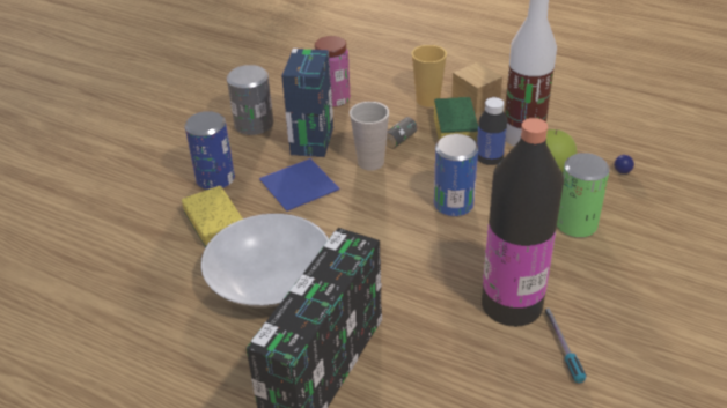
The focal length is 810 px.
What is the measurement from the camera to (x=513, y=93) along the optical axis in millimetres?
1381

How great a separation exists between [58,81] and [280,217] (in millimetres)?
691

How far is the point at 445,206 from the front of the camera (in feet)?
4.24

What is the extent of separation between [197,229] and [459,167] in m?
0.42

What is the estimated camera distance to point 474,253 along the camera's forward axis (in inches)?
48.75

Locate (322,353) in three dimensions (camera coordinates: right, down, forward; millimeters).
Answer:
(-48, 177, 962)

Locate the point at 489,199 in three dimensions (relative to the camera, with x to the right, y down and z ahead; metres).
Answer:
(0.208, -0.008, 1.334)

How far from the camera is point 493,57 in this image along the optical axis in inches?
66.18

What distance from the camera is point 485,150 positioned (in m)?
1.39

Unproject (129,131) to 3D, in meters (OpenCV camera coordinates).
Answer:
(-0.436, -0.136, 1.515)

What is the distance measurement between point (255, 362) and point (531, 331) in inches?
16.00

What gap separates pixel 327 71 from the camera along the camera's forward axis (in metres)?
1.39

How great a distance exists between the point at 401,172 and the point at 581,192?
329 mm

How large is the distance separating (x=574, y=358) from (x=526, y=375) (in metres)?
0.07

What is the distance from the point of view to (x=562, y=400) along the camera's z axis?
1030 millimetres

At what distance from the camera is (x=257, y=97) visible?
1.44 meters

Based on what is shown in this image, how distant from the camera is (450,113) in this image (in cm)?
145.5

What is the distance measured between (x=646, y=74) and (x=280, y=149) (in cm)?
75.2
